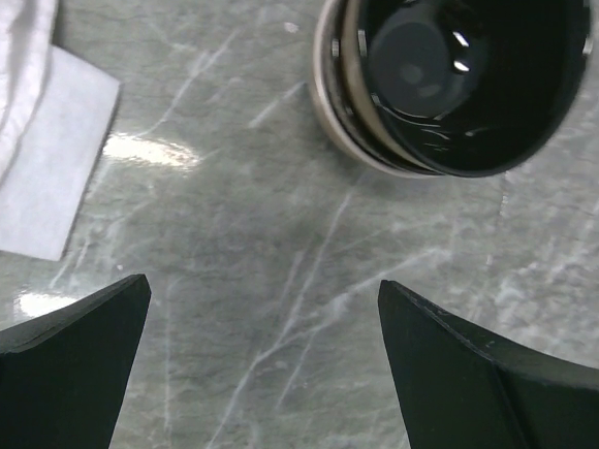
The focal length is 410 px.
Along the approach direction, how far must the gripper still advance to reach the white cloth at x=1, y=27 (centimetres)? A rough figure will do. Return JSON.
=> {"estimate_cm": 11}
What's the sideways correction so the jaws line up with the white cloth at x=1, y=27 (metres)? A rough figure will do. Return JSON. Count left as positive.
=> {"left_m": 0.12}
